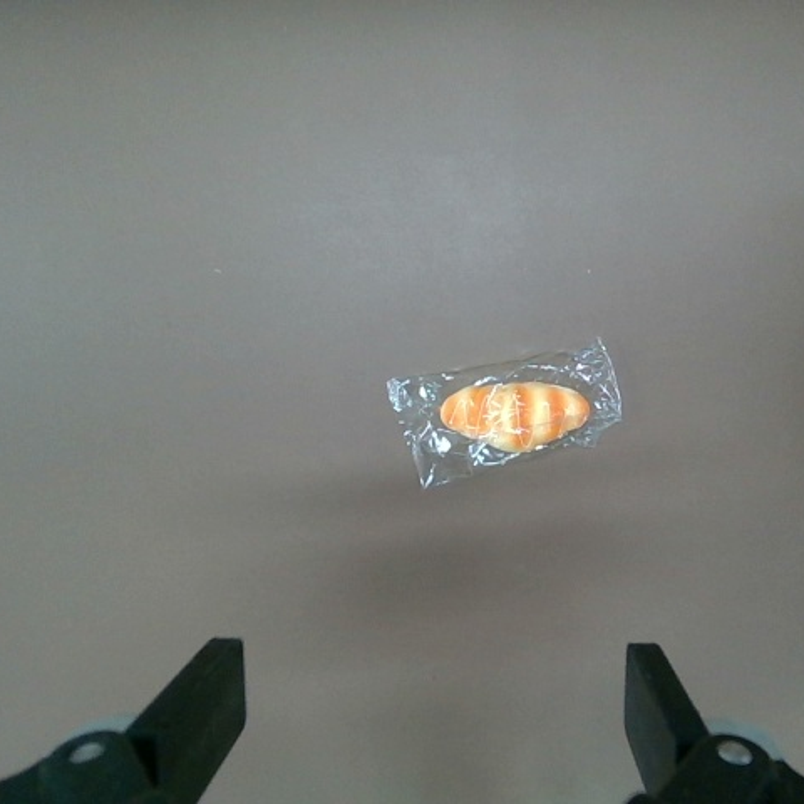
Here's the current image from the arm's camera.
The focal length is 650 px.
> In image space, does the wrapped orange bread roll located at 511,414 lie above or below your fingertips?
above
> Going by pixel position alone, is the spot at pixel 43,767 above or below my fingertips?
below
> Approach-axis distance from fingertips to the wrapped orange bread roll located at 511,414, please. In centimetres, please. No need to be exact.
43 centimetres
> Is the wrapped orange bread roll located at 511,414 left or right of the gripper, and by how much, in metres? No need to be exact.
0.04 metres right
